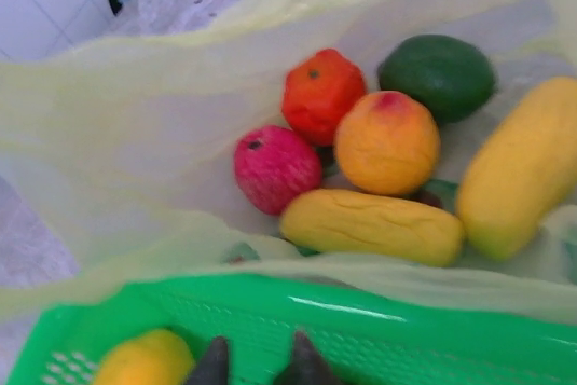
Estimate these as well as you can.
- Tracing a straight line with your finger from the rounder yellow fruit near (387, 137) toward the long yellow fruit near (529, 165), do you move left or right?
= right
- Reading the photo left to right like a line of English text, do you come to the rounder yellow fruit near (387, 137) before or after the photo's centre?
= after
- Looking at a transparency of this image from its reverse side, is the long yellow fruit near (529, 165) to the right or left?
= left
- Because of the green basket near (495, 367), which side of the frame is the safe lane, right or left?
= left
